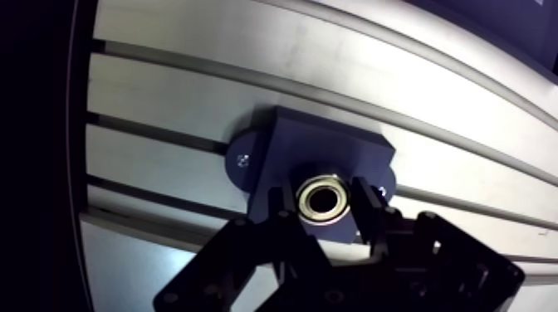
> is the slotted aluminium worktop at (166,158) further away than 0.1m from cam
yes
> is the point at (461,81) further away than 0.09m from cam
yes
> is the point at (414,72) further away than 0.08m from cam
yes
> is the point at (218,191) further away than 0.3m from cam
no
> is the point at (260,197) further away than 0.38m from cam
no
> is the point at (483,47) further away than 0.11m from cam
yes
